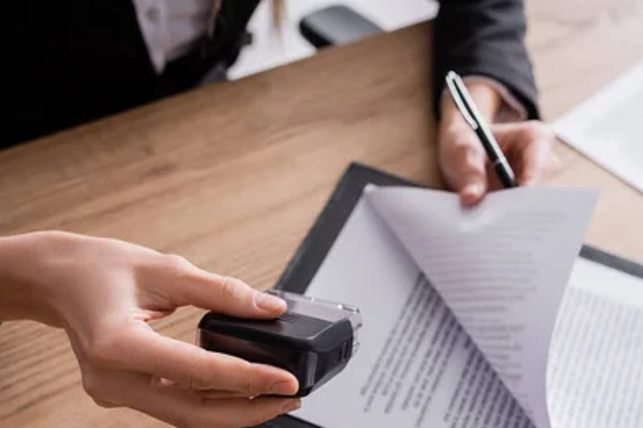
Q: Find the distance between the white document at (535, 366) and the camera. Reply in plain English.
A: In this image, the depth of the white document at (535, 366) is roughly 73.1 cm.
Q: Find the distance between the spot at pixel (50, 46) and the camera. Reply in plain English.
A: In this image, the depth of the spot at pixel (50, 46) is roughly 89.3 cm.
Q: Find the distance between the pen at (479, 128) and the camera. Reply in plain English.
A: In this image, the depth of the pen at (479, 128) is roughly 81.2 cm.
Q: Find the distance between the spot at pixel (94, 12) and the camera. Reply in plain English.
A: In this image, the depth of the spot at pixel (94, 12) is roughly 87.6 cm.
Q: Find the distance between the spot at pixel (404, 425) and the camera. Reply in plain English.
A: In this image, the depth of the spot at pixel (404, 425) is roughly 73.7 cm.
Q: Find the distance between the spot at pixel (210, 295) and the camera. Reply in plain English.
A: In this image, the depth of the spot at pixel (210, 295) is roughly 67.0 cm.
